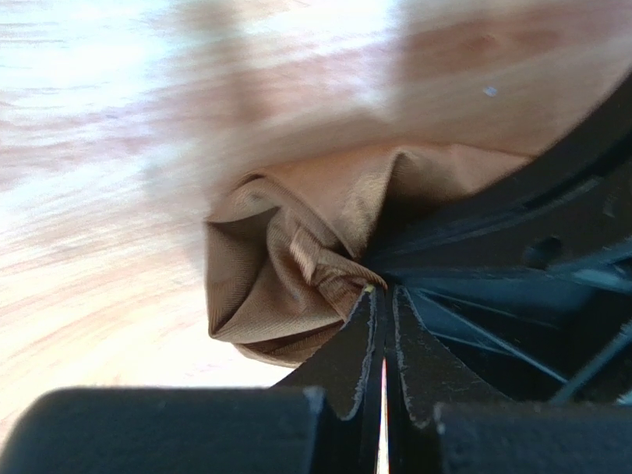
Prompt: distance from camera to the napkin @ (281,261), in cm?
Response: Roughly 15.7 cm.

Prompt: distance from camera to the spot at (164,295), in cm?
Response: Roughly 17.7 cm.

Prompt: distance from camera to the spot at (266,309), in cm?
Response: Roughly 16.0 cm.

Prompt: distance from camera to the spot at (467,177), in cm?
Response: Roughly 14.8 cm.

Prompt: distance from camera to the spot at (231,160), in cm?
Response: Roughly 15.3 cm.

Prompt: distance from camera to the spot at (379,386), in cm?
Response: Roughly 7.9 cm.

